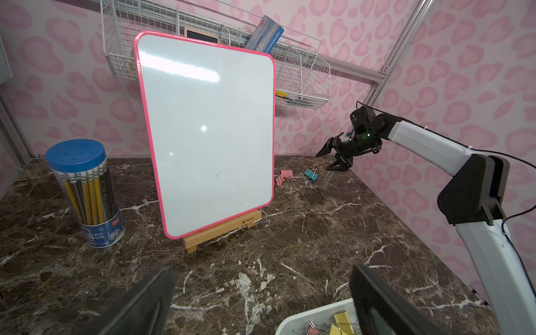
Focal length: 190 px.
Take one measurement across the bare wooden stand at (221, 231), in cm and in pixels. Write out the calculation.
Physical size ≈ 18.5 cm
Edges: (185, 246), (261, 216)
Size in the image = √((261 − 185)² + (246 − 216)²) = 82 px
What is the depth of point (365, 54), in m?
0.705
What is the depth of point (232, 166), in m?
0.423
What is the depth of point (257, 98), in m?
0.427
